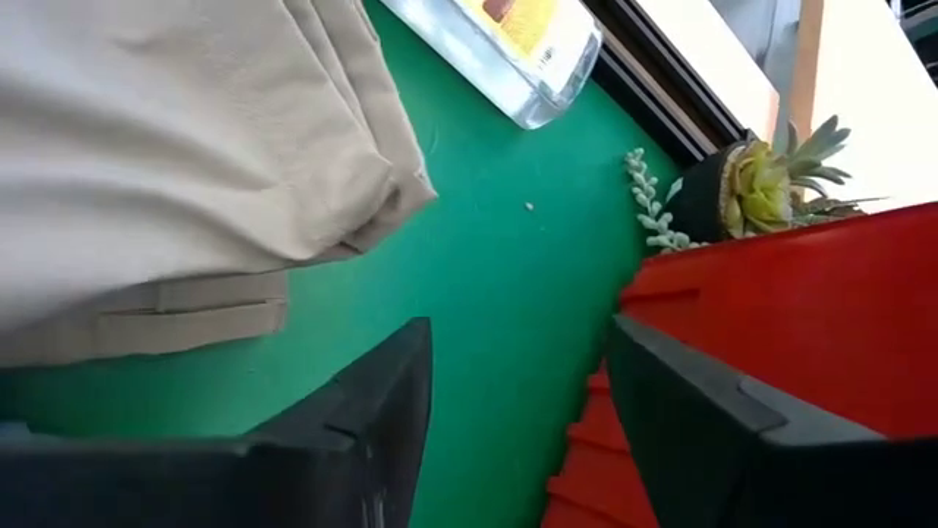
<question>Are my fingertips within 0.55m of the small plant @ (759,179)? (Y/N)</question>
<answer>Y</answer>
